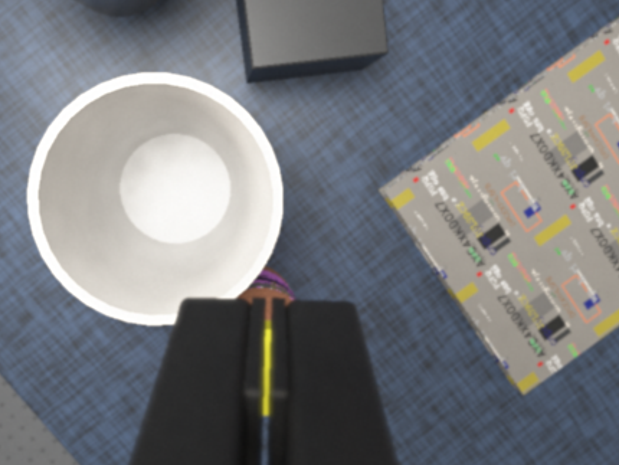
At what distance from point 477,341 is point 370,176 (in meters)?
0.10

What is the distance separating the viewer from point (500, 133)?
0.31 metres

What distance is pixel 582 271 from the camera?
12.71 inches

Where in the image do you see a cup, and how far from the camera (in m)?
[154, 196], 0.294 m

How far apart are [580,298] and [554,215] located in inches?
1.77

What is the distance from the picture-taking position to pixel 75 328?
0.30 metres

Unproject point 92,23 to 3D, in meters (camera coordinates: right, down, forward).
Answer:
(-0.101, -0.098, 0.285)

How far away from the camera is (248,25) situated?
24.8cm

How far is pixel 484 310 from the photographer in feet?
1.04

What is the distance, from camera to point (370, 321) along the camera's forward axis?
32.2cm

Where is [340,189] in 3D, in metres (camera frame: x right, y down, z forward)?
(0.015, -0.022, 0.311)

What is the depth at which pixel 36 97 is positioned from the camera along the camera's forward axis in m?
0.28

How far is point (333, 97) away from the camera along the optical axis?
30.6 centimetres

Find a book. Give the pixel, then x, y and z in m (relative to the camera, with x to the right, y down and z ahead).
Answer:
(583, 184), at (0.135, -0.024, 0.318)
